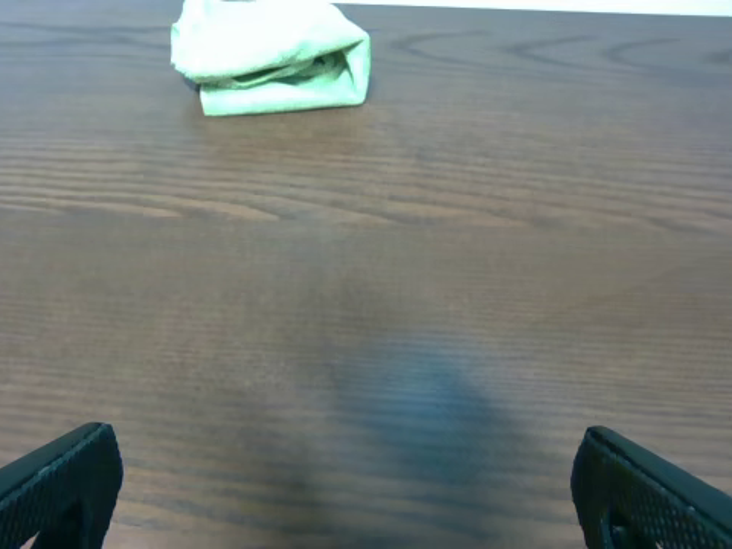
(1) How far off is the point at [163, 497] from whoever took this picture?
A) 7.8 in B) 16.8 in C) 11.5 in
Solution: A
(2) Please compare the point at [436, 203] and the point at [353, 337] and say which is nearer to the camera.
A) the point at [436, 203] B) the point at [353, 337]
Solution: B
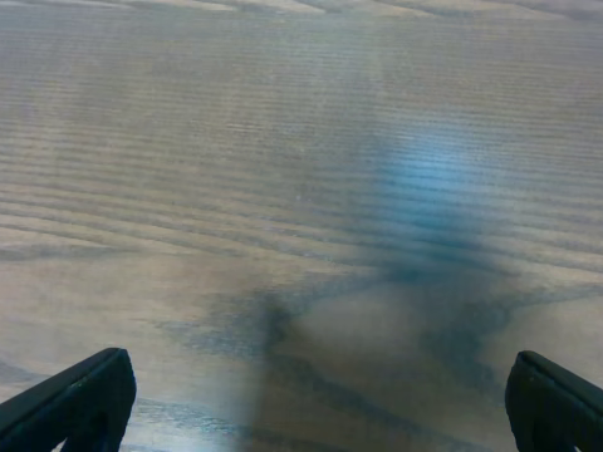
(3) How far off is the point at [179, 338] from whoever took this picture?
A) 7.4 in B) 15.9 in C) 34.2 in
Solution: A
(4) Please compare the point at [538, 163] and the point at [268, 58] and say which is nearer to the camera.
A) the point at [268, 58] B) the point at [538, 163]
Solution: B
